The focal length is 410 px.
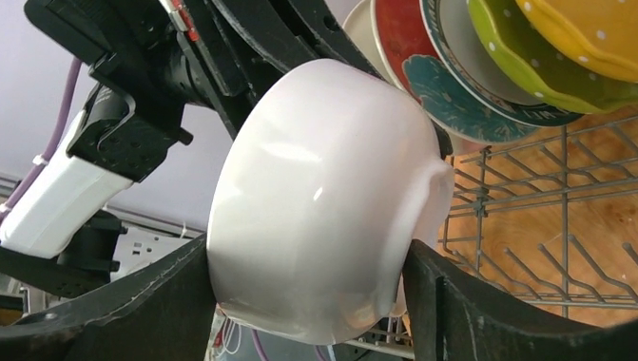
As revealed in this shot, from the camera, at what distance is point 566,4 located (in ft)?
0.920

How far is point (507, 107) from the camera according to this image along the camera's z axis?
13.41 inches

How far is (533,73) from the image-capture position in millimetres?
296

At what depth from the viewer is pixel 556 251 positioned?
15.52 inches

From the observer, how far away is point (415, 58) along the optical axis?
1.257 feet

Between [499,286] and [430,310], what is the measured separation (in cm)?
37.6

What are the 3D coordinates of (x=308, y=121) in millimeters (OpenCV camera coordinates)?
(-3, -17, 120)

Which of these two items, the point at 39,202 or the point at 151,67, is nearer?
the point at 151,67

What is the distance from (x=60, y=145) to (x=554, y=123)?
0.414 metres

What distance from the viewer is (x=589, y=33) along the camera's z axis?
0.887 ft

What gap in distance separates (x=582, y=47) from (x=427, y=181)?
221 millimetres

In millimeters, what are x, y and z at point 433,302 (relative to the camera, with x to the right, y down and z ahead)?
(28, 30, 98)

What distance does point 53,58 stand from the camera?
2.054 ft

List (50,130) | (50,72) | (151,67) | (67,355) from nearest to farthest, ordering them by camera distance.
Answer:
(67,355) < (151,67) < (50,72) < (50,130)

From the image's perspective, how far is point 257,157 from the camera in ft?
0.386

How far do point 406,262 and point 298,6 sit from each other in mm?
127

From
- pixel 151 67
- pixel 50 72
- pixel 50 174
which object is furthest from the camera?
pixel 50 72

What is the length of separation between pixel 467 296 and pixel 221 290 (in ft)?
0.248

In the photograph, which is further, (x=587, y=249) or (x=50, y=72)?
(x=50, y=72)

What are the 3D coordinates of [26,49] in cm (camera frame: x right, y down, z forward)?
(-43.2, -19.3, 61.2)

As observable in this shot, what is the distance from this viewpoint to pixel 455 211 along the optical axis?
1.669ft

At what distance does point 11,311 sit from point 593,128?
4.854 meters

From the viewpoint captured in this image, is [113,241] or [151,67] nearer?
[151,67]
